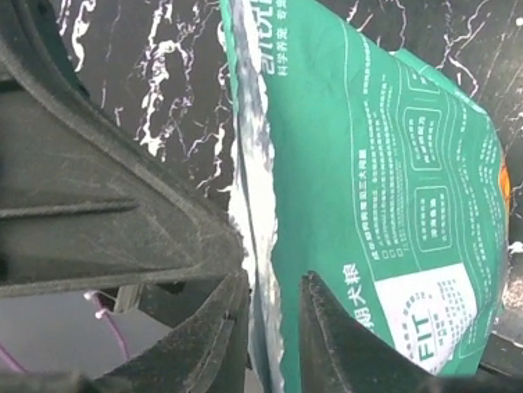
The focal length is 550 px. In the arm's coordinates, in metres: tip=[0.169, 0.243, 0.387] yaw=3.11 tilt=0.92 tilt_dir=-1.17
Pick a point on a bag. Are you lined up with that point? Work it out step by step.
Bag: at (368, 186)
Going straight down, the gripper lands at: (363, 254)
Gap right in the image ~ -0.002 m
Gap up in the image ~ 0.027 m
Image right, in the arm's axes = (cos(yaw), sin(yaw)) = (cos(3.11), sin(3.11)) = (-1.000, 0.032)
Image up, in the arm's axes = (-sin(yaw), cos(yaw)) = (-0.032, -1.000)
Move = gap right * image right + gap up * image up = -0.002 * (-1.000, 0.032) + 0.027 * (-0.032, -1.000) = (0.001, -0.027) m
Goal = tip + move = (0.169, 0.243) + (0.001, -0.027) = (0.170, 0.216) m
Distance to move = sqrt(0.001**2 + (-0.027)**2) = 0.027 m
Lined up (within 0.02 m)? 0.027 >= 0.02, so no
